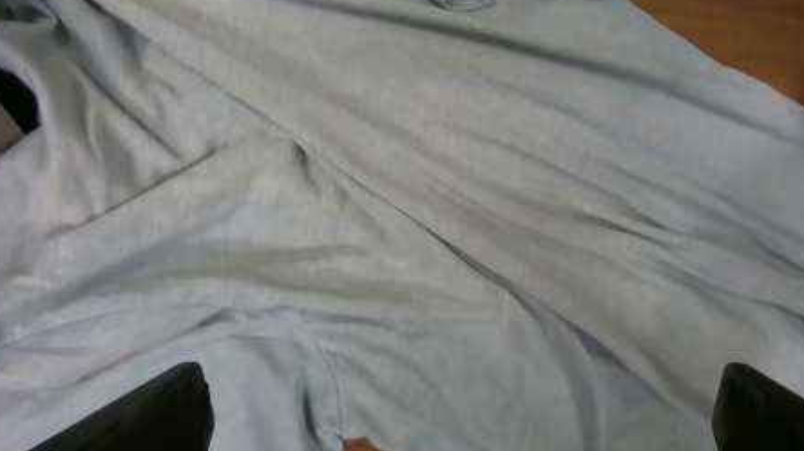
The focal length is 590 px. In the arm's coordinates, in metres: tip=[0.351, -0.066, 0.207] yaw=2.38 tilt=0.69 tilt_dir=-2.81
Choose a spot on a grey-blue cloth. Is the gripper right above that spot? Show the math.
Grey-blue cloth: pixel (392, 185)
Where the gripper would land: (314, 306)
Offset right in the image ≈ 0.038 m
Offset up in the image ≈ 0.064 m
Image right, in the arm's axes = (cos(yaw), sin(yaw)) = (cos(2.38), sin(2.38)) = (-0.724, 0.690)
Image up, in the arm's axes = (-sin(yaw), cos(yaw)) = (-0.690, -0.724)
Move = offset right × image right + offset up × image up = 0.038 × (-0.724, 0.690) + 0.064 × (-0.690, -0.724) = (-0.072, -0.020) m
New position = tip + move = (0.351, -0.066) + (-0.072, -0.020) = (0.279, -0.086) m
Length of the move = √((-0.072)² + (-0.020)²) = 0.075 m
Lined up (within 0.02 m)? 0.075 ≥ 0.02, so no
